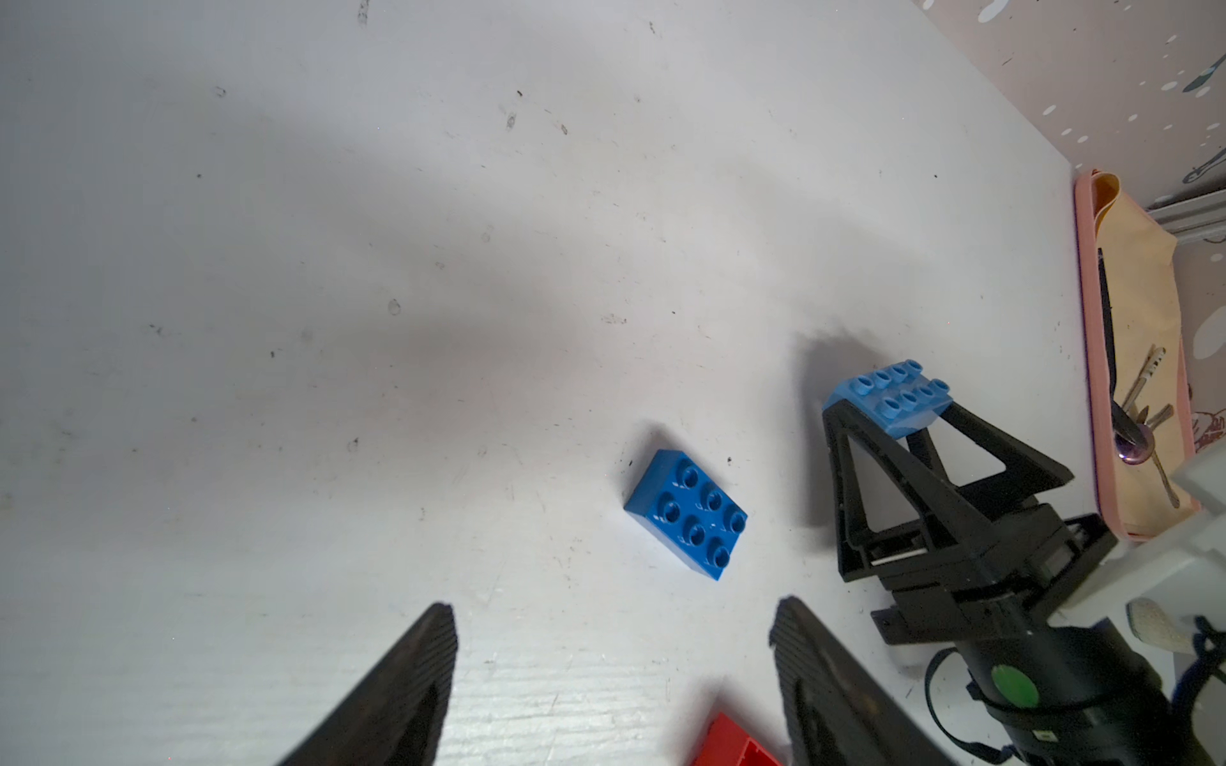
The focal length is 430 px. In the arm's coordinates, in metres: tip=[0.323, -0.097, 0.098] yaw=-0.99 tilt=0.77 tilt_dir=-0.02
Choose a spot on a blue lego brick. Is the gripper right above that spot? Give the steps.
Blue lego brick: at (687, 512)
Spot straight below the gripper: (508, 542)
Gap right in the picture ≈ 0.071 m
Gap up in the picture ≈ 0.008 m
Picture right, in the arm's axes = (cos(yaw), sin(yaw)) = (cos(-0.99), sin(-0.99)) = (0.549, -0.836)
Picture up, in the arm's axes = (-sin(yaw), cos(yaw)) = (0.836, 0.549)
Move = gap right · picture right + gap up · picture up = 0.071 · (0.549, -0.836) + 0.008 · (0.836, 0.549) = (0.046, -0.055) m
Target = tip + move = (0.323, -0.097) + (0.046, -0.055) = (0.369, -0.152) m
Distance to move = √(0.046² + (-0.055)²) = 0.072 m
Lined up (within 0.02 m)? 0.072 ≥ 0.02, so no
